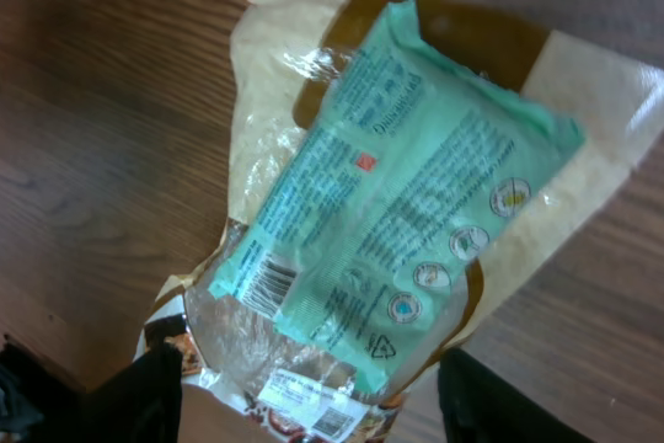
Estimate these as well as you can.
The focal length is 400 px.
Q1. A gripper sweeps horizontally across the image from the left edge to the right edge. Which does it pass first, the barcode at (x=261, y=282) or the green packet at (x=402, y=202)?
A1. the barcode

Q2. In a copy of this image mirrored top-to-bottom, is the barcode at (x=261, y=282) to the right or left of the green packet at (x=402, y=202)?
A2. left

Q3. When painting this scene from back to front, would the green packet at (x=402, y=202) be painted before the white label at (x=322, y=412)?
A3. no

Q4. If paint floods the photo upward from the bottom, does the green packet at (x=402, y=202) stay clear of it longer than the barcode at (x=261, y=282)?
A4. yes

